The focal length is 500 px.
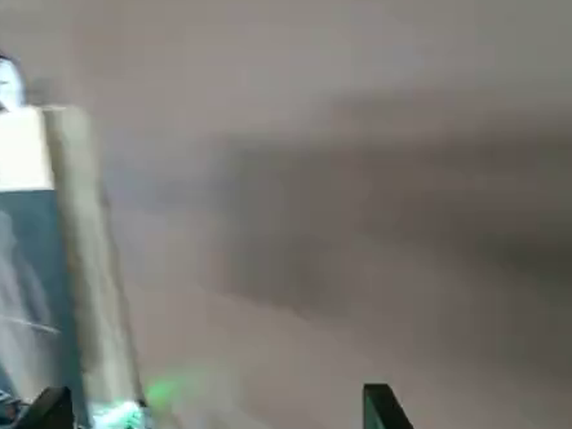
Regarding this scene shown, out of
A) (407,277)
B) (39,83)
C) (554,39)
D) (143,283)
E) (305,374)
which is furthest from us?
(39,83)

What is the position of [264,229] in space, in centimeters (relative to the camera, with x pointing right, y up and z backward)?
(-3.2, -2.1, -71.9)

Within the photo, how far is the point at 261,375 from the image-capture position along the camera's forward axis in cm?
79.3

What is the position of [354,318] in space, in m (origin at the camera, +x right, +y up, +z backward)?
(0.085, -0.130, -0.635)

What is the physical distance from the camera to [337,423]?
27.28 inches

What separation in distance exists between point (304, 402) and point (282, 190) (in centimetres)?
31.3

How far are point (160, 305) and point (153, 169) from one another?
0.273 meters

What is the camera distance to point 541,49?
17.11 inches

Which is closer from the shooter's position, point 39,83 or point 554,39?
point 554,39

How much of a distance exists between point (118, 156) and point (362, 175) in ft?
1.888

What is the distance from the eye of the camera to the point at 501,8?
449mm

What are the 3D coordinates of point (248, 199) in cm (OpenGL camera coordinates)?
(-5.5, 2.2, -72.8)

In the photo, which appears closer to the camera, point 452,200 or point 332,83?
point 452,200

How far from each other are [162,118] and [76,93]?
1.071ft

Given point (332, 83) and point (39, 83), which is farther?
point (39, 83)

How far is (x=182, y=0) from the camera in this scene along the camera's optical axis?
73.9cm

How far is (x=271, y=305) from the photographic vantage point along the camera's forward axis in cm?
74.1

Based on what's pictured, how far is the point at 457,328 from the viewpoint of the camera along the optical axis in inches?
21.25

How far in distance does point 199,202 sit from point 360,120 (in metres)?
0.341

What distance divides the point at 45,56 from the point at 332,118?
832 mm

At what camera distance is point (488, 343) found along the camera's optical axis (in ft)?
1.703

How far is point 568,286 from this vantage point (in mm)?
458

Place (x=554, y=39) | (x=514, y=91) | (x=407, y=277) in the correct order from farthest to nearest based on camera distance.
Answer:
(x=407, y=277) > (x=514, y=91) > (x=554, y=39)
